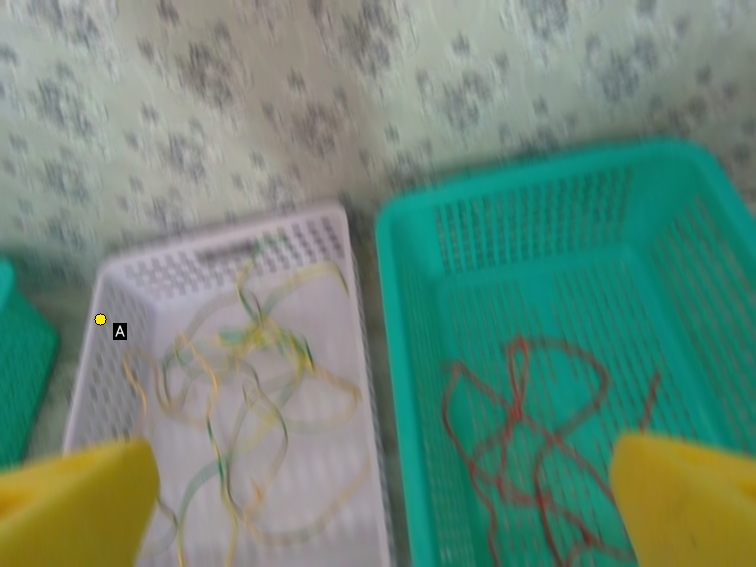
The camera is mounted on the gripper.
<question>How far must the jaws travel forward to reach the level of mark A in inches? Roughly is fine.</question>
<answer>12 in</answer>
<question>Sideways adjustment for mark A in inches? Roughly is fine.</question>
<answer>10 in left</answer>
